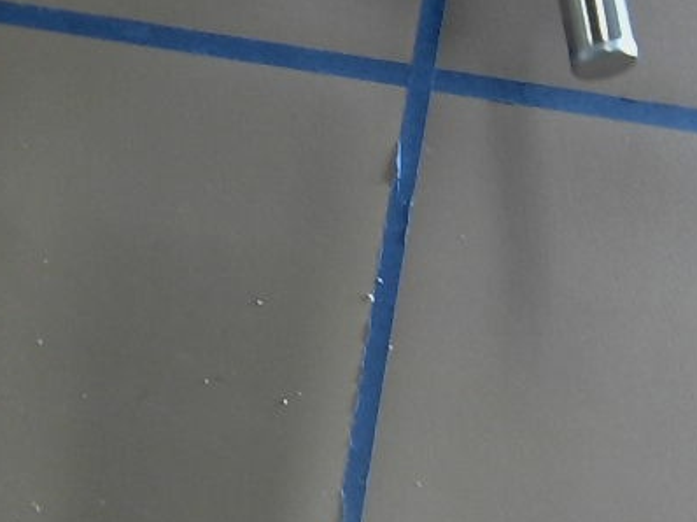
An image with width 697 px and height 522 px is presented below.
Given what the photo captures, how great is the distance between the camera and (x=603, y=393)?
1.090 ft

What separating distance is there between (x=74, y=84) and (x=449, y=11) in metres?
0.162

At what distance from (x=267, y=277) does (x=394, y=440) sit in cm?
8.7

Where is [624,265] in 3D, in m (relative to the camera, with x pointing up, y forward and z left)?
(-0.002, 0.335, -0.117)

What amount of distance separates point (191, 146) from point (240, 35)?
5.1 cm

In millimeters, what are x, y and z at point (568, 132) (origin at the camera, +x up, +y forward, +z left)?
(55, 340, -94)

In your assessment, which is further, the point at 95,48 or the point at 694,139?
the point at 95,48

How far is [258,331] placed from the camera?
1.134 feet

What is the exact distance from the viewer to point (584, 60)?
0.226 m

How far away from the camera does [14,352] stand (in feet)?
1.160

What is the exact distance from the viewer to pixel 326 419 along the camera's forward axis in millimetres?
341

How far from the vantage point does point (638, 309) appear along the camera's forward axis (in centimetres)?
33.3

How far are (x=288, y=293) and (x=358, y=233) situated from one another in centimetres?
3.9

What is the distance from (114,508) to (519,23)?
26.6 cm

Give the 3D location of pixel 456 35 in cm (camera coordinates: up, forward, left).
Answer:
(9.6, 34.6, -4.6)

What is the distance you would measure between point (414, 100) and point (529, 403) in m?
0.138

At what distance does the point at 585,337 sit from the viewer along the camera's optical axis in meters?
0.334

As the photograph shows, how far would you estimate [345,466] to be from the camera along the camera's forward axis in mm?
339

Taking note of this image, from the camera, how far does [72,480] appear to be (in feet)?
1.143
